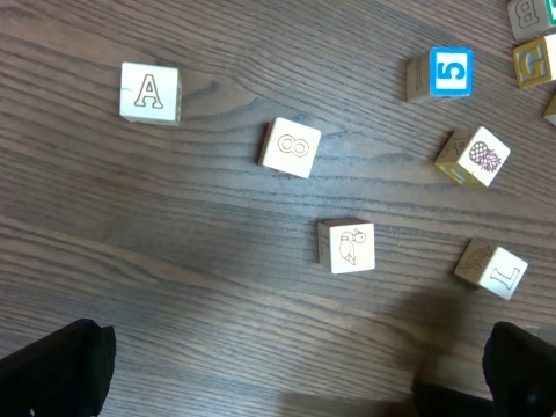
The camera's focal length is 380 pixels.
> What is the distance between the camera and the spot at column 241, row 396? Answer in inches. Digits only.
10.5
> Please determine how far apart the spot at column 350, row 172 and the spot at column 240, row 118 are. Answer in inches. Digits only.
3.3
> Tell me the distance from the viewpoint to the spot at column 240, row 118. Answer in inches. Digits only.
9.8
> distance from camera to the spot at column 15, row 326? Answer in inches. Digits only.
9.4
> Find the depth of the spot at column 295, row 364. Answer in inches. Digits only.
10.7
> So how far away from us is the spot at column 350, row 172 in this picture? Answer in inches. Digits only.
10.5
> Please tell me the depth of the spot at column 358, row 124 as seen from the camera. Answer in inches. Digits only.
10.4
